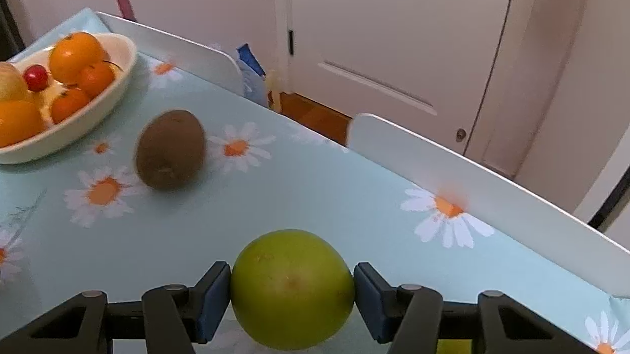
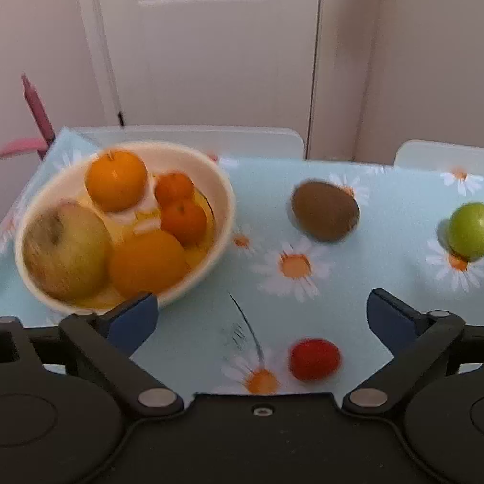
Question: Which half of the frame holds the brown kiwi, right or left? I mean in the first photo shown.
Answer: left

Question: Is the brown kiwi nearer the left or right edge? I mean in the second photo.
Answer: right

